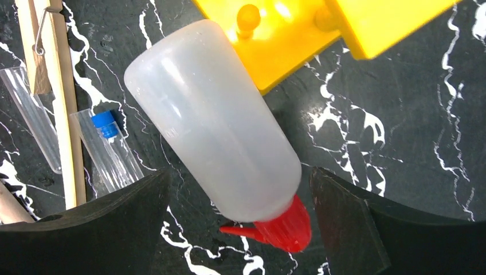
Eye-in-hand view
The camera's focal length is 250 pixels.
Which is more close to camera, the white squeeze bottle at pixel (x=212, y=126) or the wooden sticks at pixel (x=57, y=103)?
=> The white squeeze bottle.
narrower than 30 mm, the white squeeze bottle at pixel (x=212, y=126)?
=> No.
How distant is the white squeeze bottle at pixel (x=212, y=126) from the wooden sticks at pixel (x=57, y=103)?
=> 4.6 in.
